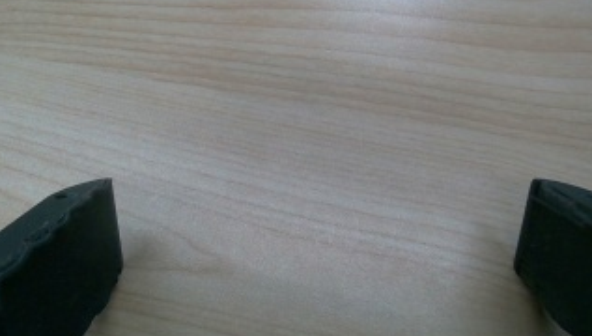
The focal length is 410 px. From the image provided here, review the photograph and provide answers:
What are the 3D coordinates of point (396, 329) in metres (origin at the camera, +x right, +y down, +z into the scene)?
(0.023, 0.037, 0.092)

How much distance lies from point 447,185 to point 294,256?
4.5cm

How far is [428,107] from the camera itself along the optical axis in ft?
0.393

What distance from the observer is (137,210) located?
10.3cm

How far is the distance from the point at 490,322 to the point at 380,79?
7.2 centimetres

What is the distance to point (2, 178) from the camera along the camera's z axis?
0.347 ft

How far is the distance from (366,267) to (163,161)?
0.197ft

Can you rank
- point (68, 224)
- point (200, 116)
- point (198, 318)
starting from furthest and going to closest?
point (200, 116) > point (198, 318) > point (68, 224)

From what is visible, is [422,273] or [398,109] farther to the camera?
[398,109]

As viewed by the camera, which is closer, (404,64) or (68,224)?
(68,224)

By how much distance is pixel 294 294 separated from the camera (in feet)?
0.312

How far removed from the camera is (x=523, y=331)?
0.306 ft

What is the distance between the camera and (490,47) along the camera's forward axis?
0.428 ft

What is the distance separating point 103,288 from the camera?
0.264ft

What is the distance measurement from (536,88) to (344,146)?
6.3cm

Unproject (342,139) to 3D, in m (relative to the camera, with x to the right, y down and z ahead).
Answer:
(0.013, -0.008, 0.114)

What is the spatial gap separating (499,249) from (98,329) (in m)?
0.097

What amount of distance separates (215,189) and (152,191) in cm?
1.7

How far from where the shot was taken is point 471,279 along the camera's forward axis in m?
0.098

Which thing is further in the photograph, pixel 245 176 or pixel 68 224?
pixel 245 176

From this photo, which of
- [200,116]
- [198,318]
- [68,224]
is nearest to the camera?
[68,224]

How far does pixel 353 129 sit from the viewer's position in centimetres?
11.6

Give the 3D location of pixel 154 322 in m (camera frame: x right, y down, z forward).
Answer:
(-0.032, 0.035, 0.091)
